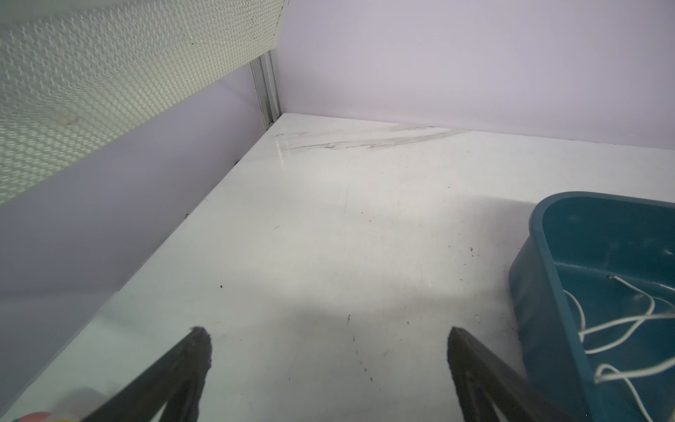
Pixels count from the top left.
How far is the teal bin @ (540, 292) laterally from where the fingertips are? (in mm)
Maybe 117 millimeters right.
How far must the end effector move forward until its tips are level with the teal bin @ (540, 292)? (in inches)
1.4 inches along the approach axis.
